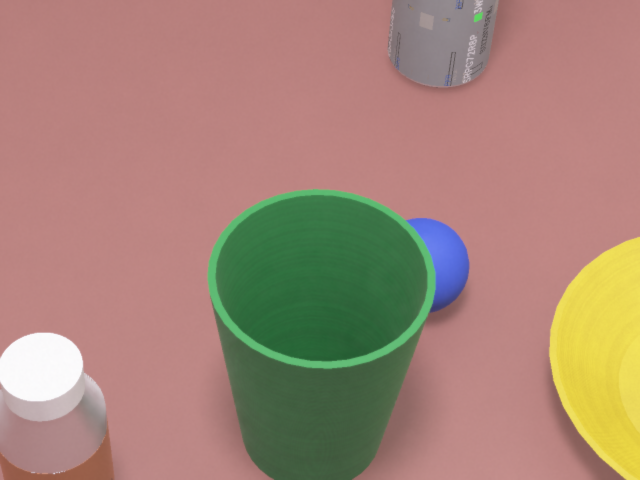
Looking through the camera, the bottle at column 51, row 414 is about 546 mm away.
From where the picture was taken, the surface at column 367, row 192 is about 735 mm away.
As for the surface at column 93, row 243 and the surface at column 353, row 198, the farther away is the surface at column 93, row 243.
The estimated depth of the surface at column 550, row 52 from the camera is 804 mm.
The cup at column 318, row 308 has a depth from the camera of 635 mm.
